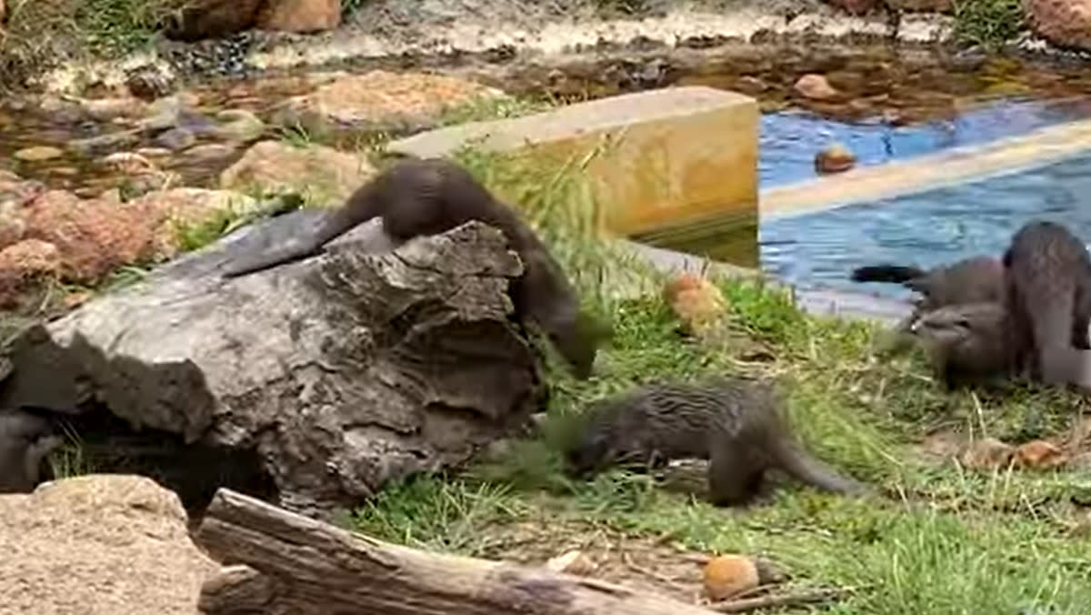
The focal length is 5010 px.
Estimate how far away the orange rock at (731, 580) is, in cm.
845.3
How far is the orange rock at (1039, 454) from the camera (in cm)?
1053.1
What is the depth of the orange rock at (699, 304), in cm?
1272.7
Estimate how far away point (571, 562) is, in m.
8.906
